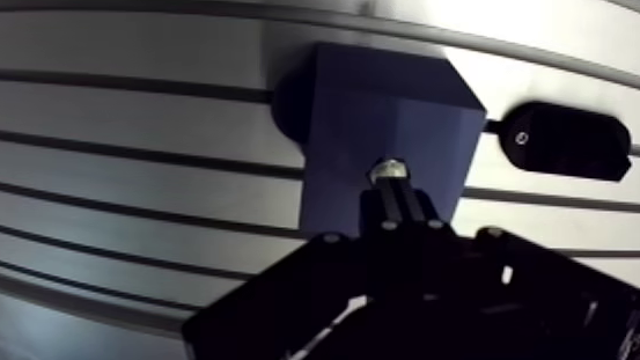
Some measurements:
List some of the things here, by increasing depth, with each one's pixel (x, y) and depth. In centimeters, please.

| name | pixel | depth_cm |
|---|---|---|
| blue box | [369, 105] | 18.0 |
| black oval device | [547, 138] | 24.8 |

